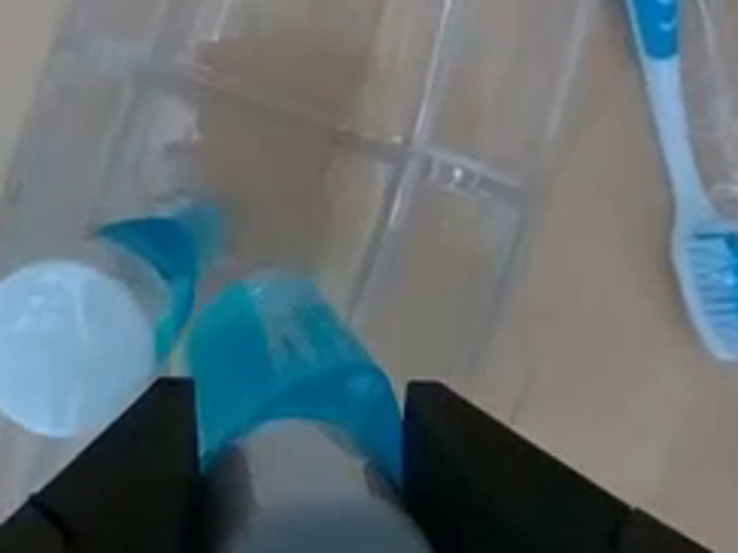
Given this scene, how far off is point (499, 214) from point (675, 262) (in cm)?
3.8

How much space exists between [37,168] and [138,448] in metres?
0.135

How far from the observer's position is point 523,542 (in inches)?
2.90

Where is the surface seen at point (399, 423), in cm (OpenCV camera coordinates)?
(0.3, 1.5, 10.5)

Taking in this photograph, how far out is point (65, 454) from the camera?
215 millimetres

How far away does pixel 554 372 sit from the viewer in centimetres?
22.7

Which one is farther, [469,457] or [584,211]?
[584,211]

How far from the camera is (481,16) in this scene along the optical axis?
0.210 m

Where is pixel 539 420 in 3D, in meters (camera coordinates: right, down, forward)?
(0.037, 0.032, 0.228)

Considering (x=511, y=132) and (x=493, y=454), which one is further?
(x=511, y=132)

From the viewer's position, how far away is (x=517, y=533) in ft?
0.245

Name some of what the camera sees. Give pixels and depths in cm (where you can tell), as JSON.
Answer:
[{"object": "clear holder", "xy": [283, 59]}, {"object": "blue tube", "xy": [293, 426], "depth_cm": 9.9}]

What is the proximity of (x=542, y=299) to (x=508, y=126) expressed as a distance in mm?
38

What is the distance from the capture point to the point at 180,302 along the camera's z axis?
136 millimetres

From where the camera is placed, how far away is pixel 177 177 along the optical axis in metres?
0.207

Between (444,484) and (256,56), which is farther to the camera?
(256,56)

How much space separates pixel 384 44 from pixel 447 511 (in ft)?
0.456

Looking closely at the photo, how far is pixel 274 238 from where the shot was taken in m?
0.212
